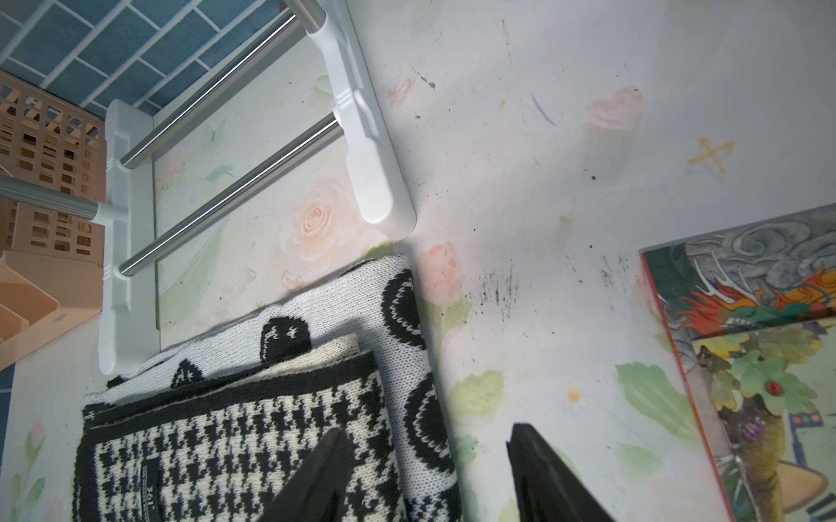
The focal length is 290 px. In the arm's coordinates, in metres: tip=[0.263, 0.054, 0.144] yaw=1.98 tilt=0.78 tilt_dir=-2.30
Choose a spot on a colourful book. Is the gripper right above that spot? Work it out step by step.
Colourful book: at (746, 339)
Where the gripper would land: (492, 384)
Error right in the picture ~ 0.145 m
Error up in the picture ~ 0.031 m
Picture right, in the arm's axes = (cos(yaw), sin(yaw)) = (cos(1.98), sin(1.98)) = (-0.398, 0.917)
Picture up, in the arm's axes = (-sin(yaw), cos(yaw)) = (-0.917, -0.398)
Move = error right * picture right + error up * picture up = 0.145 * (-0.398, 0.917) + 0.031 * (-0.917, -0.398) = (-0.086, 0.121) m
Target = tip + move = (0.263, 0.054) + (-0.086, 0.121) = (0.177, 0.175) m
Length of the move = sqrt((-0.086)**2 + 0.121**2) = 0.148 m
Lined up (within 0.02 m)? 0.148 >= 0.02, so no
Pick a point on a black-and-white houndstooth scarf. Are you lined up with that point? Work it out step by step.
Black-and-white houndstooth scarf: at (235, 452)
Where the gripper would land: (492, 384)
Error right in the picture ~ -0.199 m
Error up in the picture ~ -0.053 m
Picture right, in the arm's axes = (cos(yaw), sin(yaw)) = (cos(1.98), sin(1.98)) = (-0.398, 0.917)
Picture up, in the arm's axes = (-sin(yaw), cos(yaw)) = (-0.917, -0.398)
Move = error right * picture right + error up * picture up = -0.199 * (-0.398, 0.917) + (-0.053) * (-0.917, -0.398) = (0.128, -0.161) m
Target = tip + move = (0.263, 0.054) + (0.128, -0.161) = (0.391, -0.107) m
Length of the move = sqrt(0.128**2 + (-0.161)**2) = 0.206 m
Lined up (within 0.02 m)? 0.206 >= 0.02, so no
